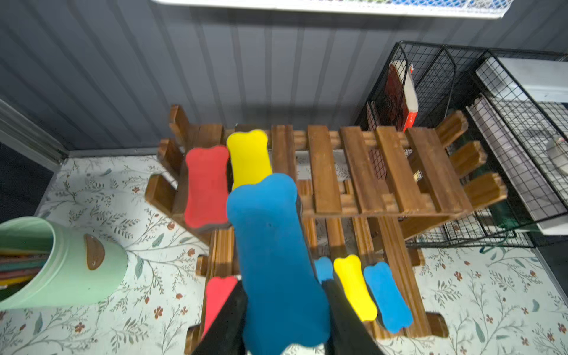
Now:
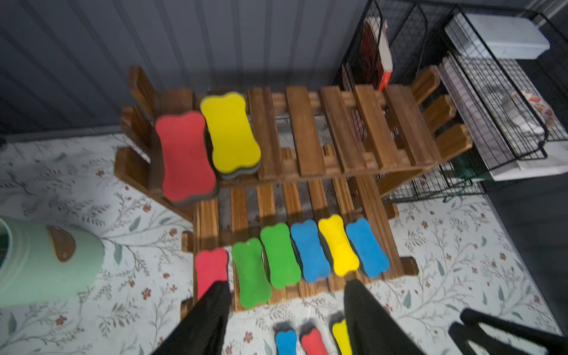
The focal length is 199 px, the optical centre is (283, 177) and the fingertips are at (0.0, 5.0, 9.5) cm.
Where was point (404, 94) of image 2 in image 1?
[429, 137]
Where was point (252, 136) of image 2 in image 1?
[271, 170]
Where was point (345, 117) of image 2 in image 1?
[364, 157]
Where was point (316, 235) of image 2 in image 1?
[331, 274]
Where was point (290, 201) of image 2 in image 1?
[306, 234]
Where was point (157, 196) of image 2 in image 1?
[179, 219]
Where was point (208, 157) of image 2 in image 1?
[228, 188]
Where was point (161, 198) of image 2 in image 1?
[182, 221]
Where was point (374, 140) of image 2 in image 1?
[395, 182]
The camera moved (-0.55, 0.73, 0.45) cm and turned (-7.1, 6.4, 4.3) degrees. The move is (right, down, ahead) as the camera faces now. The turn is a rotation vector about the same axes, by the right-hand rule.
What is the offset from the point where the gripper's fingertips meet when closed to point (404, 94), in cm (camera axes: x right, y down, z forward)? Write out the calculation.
Match in image 1: (429, 137)
Lens distortion: small, but non-square pixels can throw off triangulation
Estimated depth ≈ 23.7 cm
Right of the camera ≈ 14.5 cm
Down from the camera ≈ -9.2 cm
From the fingertips = (right, down, depth) - fingertips = (14.5, -9.2, 23.7) - (0.0, 5.0, 9.5) = (14.5, -14.2, 14.2) cm
If I closed now, would that point be between the fingertips? no
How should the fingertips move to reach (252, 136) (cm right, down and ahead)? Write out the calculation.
Match in image 1: (271, 170)
Lens distortion: small, but non-square pixels can throw off triangulation
Estimated depth ≈ 16.7 cm
Right of the camera ≈ -2.6 cm
Down from the camera ≈ -3.2 cm
From the fingertips = (right, down, depth) - fingertips = (-2.6, -3.2, 16.7) - (0.0, 5.0, 9.5) = (-2.6, -8.2, 7.2) cm
If I closed now, would that point be between the fingertips? no
